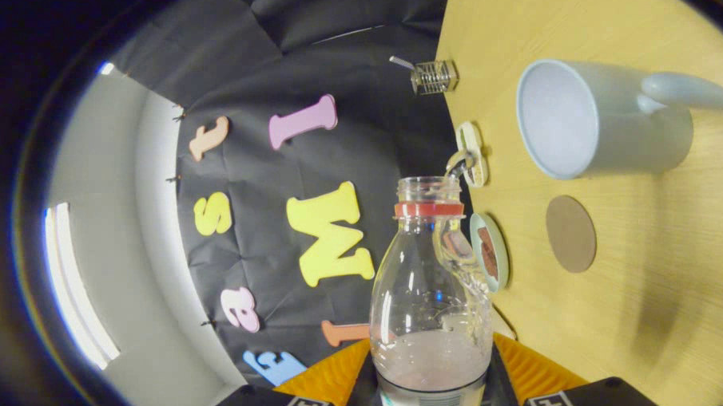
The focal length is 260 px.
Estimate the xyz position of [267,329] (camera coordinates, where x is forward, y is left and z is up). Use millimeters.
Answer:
(1011, 470, -620)

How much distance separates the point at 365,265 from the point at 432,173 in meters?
0.411

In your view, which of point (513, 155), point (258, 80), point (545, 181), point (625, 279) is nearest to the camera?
point (625, 279)

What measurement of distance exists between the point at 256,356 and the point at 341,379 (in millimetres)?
1354

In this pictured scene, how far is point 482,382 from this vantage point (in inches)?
3.24

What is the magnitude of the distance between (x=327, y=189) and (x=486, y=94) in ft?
2.071

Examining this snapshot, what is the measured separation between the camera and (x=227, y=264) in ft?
3.510

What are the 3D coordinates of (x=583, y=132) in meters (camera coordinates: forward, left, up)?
(0.085, -0.097, 0.043)

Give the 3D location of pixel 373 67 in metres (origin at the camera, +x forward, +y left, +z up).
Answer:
(0.879, -0.007, 0.596)

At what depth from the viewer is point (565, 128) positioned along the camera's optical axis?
0.098 meters

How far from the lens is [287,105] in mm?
975

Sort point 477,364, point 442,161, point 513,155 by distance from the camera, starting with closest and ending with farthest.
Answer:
point 477,364, point 513,155, point 442,161

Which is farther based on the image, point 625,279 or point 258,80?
point 258,80

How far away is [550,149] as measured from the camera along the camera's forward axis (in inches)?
4.57

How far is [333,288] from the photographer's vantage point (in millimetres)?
902

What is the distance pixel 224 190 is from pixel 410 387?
1196 millimetres

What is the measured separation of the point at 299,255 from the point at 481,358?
92.0 centimetres

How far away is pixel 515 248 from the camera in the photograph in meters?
0.452

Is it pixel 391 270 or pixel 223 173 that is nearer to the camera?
pixel 391 270

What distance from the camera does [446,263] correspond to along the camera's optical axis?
0.094 m

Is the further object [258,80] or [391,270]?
[258,80]

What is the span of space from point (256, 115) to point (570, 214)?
45.43 inches

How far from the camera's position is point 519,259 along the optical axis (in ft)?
1.425
